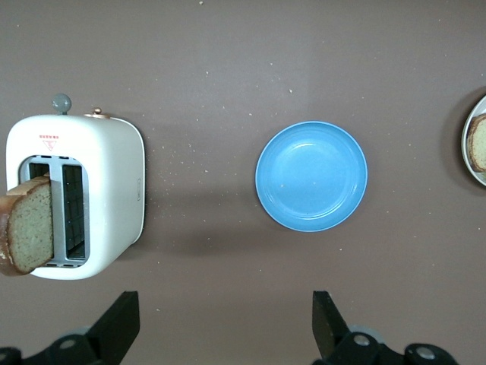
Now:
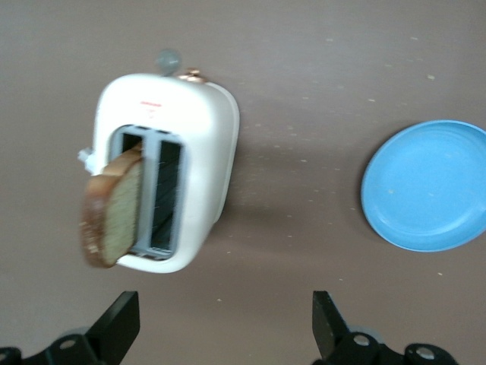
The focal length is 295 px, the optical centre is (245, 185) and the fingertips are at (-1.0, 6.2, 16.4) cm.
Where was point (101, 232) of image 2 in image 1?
[8, 240]
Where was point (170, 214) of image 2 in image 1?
[83, 227]
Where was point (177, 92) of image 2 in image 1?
[70, 125]
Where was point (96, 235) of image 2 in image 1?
[2, 243]
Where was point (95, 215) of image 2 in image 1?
[0, 226]
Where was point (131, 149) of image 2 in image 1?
[42, 175]
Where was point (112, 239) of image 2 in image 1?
[23, 248]
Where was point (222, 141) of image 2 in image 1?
[118, 161]
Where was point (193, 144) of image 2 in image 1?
[88, 164]
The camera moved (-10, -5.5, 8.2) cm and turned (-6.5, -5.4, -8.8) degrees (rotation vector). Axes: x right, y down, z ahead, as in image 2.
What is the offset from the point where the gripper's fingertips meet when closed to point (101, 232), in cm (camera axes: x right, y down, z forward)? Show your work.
In image 1: (8, 240)
Lens distortion: small
Corrected for the turn = (8, 240) rotated by (6.5, 5.4, 8.8) degrees = (49, 172)
Disparity in y = 172 - 232 = -60 px
Pixels from centre = 172 - 185 = -13 px
Depth = (focal length * move down - pixels from centre * move ahead) / disparity = (295 * (-5.5) - (-13) * 8.2) / (-60) = (-1622.5 - (-106.6)) / (-60) = -1515.9 / (-60) = 25.3 cm
Right of the camera = (x - centre x) * depth / focal length = (101 - 245) * 25.3 / 295 = -12.3 cm
Down from the camera = (y - centre y) * depth / focal length = (232 - 185) * 25.3 / 295 = 4.0 cm
Offset = (right, down, depth) - fingertips = (-12.3, 4.0, 25.3) - (-1.0, 6.2, 16.4) = (-11.3, -2.2, 8.9) cm
Between the fingers? no
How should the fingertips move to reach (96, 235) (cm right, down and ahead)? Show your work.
In image 1: (2, 243)
Lens distortion: small
Corrected for the turn = (2, 243) rotated by (6.5, 5.4, 8.8) degrees = (44, 173)
Disparity in y = 173 - 235 = -62 px
Pixels from centre = 173 - 185 = -12 px
Depth = (focal length * move down - pixels from centre * move ahead) / disparity = (295 * (-5.5) - (-12) * 8.2) / (-62) = (-1622.5 - (-98.4)) / (-62) = -1524.1 / (-62) = 24.6 cm
Right of the camera = (x - centre x) * depth / focal length = (96 - 245) * 24.6 / 295 = -12.4 cm
Down from the camera = (y - centre y) * depth / focal length = (235 - 185) * 24.6 / 295 = 4.2 cm
Offset = (right, down, depth) - fingertips = (-12.4, 4.2, 24.6) - (-1.0, 6.2, 16.4) = (-11.4, -2.0, 8.2) cm
Between the fingers? no
